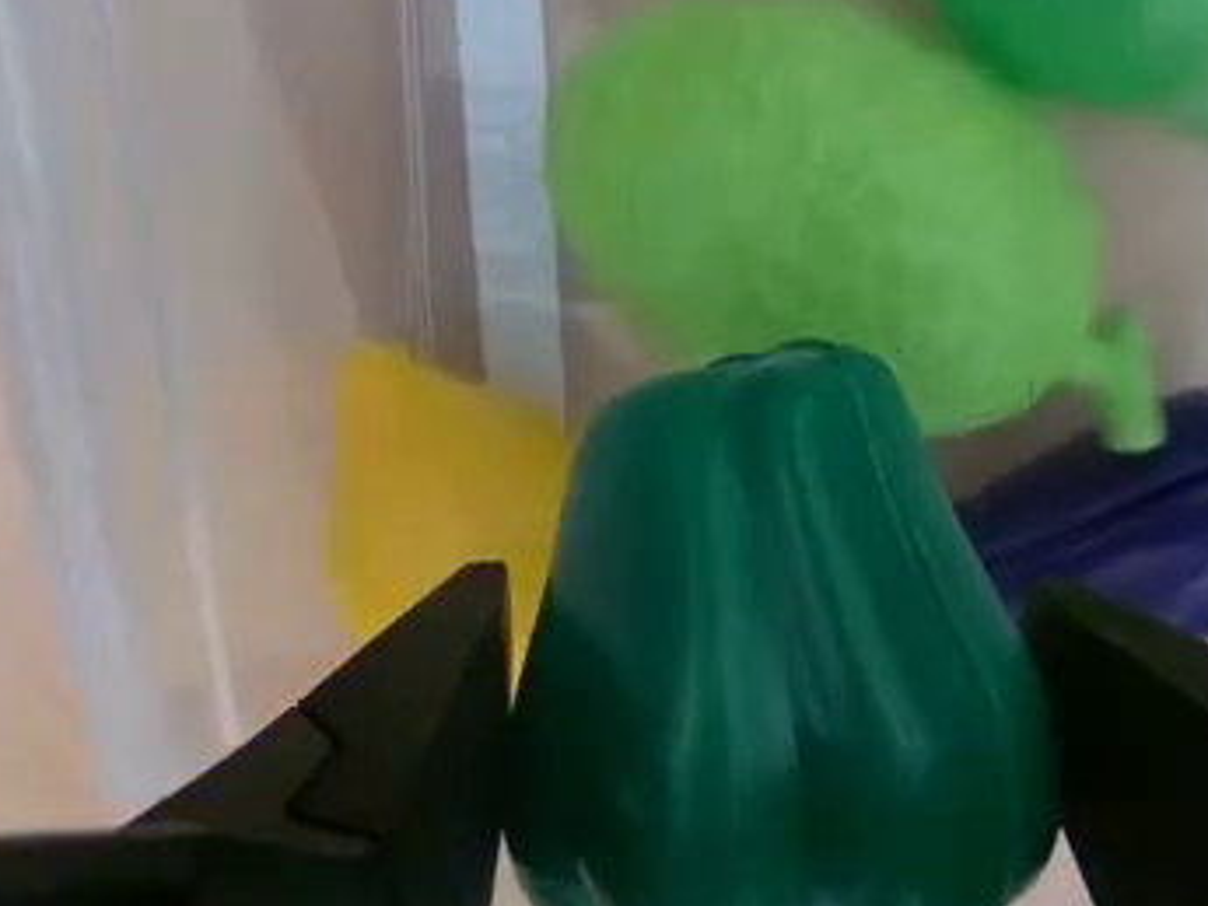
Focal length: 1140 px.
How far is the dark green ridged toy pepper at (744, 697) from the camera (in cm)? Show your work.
Real size ≈ 4.2 cm
Endpoints: (516, 795), (992, 592)
Apparent size = sqrt((992 - 516)^2 + (795 - 592)^2) = 517 px
Depth = focal length * real size / apparent size = 1140 * 4.2 / 517 = 9.3 cm
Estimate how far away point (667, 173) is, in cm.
12.9
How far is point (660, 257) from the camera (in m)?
0.13
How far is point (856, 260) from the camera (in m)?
0.13
